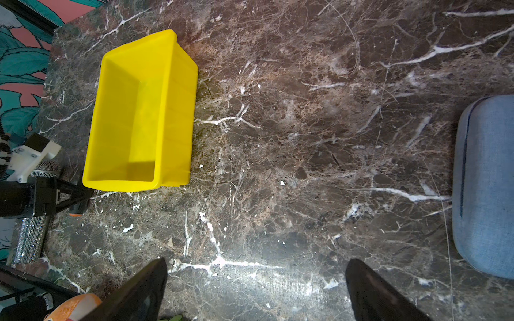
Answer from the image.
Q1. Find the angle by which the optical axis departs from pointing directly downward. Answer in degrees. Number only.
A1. 22

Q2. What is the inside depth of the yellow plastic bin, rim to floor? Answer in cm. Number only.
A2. 6.8

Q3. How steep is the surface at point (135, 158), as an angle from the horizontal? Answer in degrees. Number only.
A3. 5

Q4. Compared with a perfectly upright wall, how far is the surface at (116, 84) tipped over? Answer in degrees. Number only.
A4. 7

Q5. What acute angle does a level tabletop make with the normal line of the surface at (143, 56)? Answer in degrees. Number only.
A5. 12

